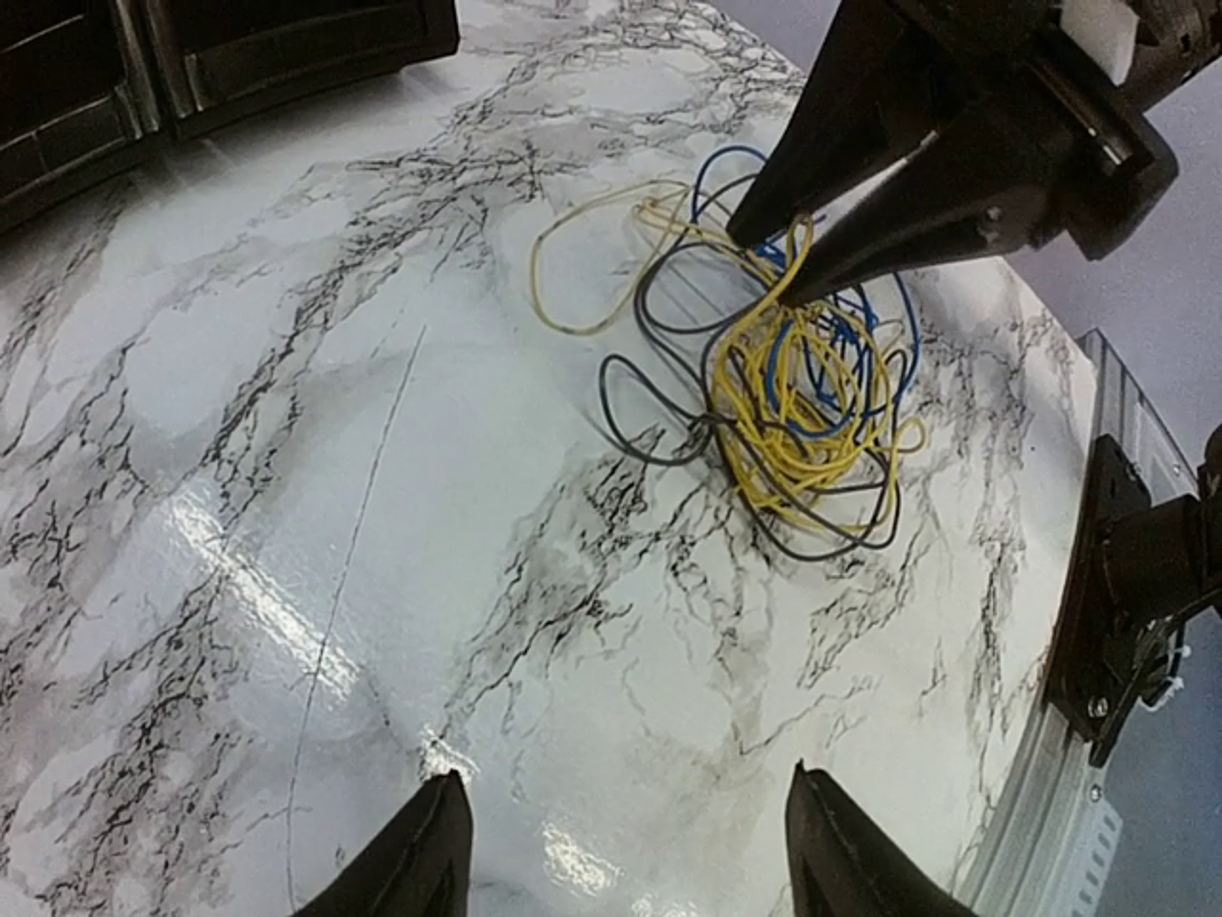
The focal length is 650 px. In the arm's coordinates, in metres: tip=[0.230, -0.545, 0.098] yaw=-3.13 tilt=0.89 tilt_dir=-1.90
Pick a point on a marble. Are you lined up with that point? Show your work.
Marble: at (337, 553)
Where the gripper would land if it went straight down: (517, 770)
Error right in the image ~ -0.054 m
Error up in the image ~ 0.057 m
Image right, in the arm's axes = (cos(yaw), sin(yaw)) = (cos(-3.13), sin(-3.13)) = (-1.000, -0.012)
Image up, in the arm's axes = (-sin(yaw), cos(yaw)) = (0.012, -1.000)
Move = error right * image right + error up * image up = -0.054 * (-1.000, -0.012) + 0.057 * (0.012, -1.000) = (0.055, -0.056) m
Target = tip + move = (0.230, -0.545) + (0.055, -0.056) = (0.285, -0.601) m
Distance to move = sqrt(0.055**2 + (-0.056)**2) = 0.078 m
Lined up (within 0.02 m)? 0.078 >= 0.02, so no
